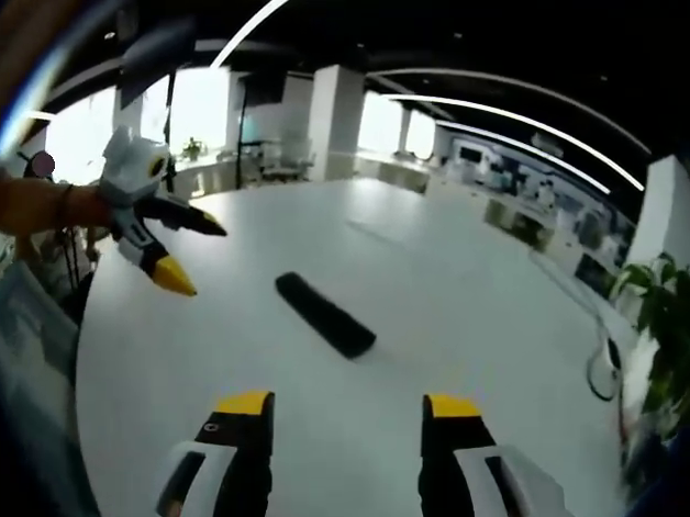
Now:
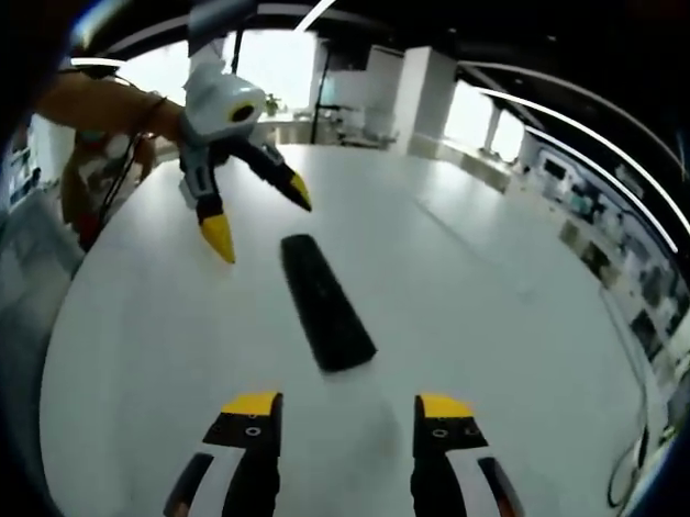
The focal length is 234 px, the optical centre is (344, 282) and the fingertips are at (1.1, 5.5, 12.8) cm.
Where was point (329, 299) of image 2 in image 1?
[328, 308]
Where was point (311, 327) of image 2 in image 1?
[324, 332]
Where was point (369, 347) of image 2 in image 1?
[369, 335]
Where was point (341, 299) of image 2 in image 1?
[336, 308]
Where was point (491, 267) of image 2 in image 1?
[428, 260]
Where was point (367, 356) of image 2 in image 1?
[370, 342]
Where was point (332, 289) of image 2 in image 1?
[326, 302]
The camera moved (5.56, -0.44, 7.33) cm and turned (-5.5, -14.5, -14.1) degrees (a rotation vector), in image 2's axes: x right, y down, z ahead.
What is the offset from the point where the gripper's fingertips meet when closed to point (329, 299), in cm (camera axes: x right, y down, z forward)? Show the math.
In image 1: (328, 308)
Lens distortion: small
Corrected for the turn = (328, 308) rotated by (5.5, 14.5, 14.1) degrees = (384, 288)
Shift in x = 384 - 329 = 55 px
Pixels from centre = 384 - 344 = 40 px
Depth = (focal length · move right - pixels from centre · move ahead) / shift = (234 · 5.56 - 40 · 7.33) / 55 = (1301.04 - 293.2) / 55 = 1007.84 / 55 = 18.3 cm
Right of the camera = (x - centre x) · depth / focal length = (329 - 344) · 18.3 / 234 = -1.2 cm
Down from the camera = (y - centre y) · depth / focal length = (299 - 282) · 18.3 / 234 = 1.3 cm
Offset = (right, down, depth) - fingertips = (-1.2, 1.3, 18.3) - (1.1, 5.5, 12.8) = (-2.3, -4.2, 5.5) cm
If I closed now, would that point be between the fingertips? no
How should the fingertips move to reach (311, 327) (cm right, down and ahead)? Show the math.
In image 1: (324, 332)
Lens distortion: small
Corrected for the turn = (324, 332) rotated by (5.5, 14.5, 14.1) degrees = (374, 310)
Shift in x = 374 - 311 = 63 px
Pixels from centre = 374 - 344 = 30 px
Depth = (focal length · move right - pixels from centre · move ahead) / shift = (234 · 5.56 - 30 · 7.33) / 63 = (1301.04 - 219.9) / 63 = 1081.14 / 63 = 17.2 cm
Right of the camera = (x - centre x) · depth / focal length = (311 - 344) · 17.2 / 234 = -2.4 cm
Down from the camera = (y - centre y) · depth / focal length = (327 - 282) · 17.2 / 234 = 3.3 cm
Offset = (right, down, depth) - fingertips = (-2.4, 3.3, 17.2) - (1.1, 5.5, 12.8) = (-3.5, -2.2, 4.4) cm
If I closed now, would that point be between the fingertips? no
